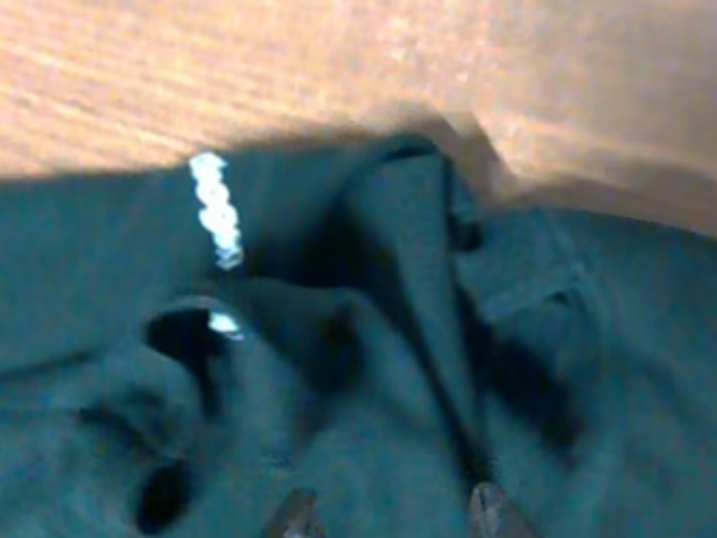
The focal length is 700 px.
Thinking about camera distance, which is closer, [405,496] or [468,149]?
[405,496]

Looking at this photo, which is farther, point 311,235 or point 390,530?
point 311,235

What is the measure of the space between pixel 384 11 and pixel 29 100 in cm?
15.0

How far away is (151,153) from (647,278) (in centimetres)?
19.2

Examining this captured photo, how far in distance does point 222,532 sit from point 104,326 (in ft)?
0.300

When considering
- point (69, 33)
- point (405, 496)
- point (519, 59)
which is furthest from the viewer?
point (69, 33)

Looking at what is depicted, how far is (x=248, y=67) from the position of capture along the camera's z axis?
0.279 meters

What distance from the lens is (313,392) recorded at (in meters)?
0.238

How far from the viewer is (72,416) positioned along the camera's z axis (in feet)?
0.885

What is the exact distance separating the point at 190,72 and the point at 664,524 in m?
0.241

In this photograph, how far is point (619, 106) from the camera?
0.825 ft

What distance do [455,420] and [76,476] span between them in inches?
5.52

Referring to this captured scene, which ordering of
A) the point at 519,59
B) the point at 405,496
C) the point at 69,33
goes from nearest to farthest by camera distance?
the point at 405,496, the point at 519,59, the point at 69,33

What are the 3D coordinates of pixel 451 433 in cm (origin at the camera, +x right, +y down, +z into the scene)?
(3.2, 5.6, 23.6)

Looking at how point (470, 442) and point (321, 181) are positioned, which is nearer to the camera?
point (470, 442)

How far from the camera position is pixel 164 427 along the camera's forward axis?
0.259m

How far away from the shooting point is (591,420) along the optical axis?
0.231 m

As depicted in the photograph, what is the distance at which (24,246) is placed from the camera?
0.282 meters

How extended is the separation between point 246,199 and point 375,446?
10.3cm

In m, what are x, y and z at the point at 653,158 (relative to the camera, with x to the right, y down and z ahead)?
(0.106, -0.040, 0.248)

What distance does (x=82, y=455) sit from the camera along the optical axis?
26.0cm

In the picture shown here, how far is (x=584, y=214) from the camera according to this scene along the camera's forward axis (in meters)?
0.241

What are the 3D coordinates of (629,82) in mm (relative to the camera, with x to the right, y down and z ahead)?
(99, -68, 252)
